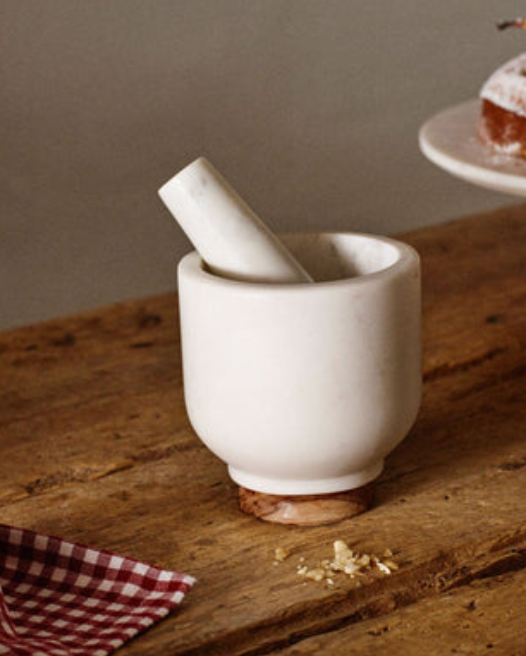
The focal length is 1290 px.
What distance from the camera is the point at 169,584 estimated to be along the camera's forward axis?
777 mm

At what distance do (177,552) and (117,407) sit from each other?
10.5 inches

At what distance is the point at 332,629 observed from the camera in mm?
734

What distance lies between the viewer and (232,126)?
1897mm

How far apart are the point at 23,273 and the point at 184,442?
882 millimetres

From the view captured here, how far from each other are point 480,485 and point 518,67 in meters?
0.53

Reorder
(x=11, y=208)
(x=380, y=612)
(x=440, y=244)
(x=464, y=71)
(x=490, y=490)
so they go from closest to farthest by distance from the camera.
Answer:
(x=380, y=612), (x=490, y=490), (x=440, y=244), (x=11, y=208), (x=464, y=71)

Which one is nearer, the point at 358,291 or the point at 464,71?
the point at 358,291

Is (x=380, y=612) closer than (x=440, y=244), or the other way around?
(x=380, y=612)

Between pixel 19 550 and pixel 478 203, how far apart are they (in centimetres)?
162

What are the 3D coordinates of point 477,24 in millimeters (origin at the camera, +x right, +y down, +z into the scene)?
(343, -486, 2074)

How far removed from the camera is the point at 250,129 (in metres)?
1.92

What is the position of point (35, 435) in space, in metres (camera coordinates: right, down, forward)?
(-0.18, 0.08, 1.03)

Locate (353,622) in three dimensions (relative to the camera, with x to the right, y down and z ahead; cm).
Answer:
(5, 17, 74)

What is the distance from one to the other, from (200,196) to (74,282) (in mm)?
1073

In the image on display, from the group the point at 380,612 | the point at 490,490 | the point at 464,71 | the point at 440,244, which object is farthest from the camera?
the point at 464,71

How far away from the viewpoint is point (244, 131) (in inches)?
75.3

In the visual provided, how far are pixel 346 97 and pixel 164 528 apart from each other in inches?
49.0

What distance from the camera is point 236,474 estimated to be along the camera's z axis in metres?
0.86

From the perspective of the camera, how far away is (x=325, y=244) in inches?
35.4

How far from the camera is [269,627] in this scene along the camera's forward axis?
736 millimetres

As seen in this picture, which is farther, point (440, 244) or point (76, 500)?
point (440, 244)

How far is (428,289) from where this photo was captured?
1327mm
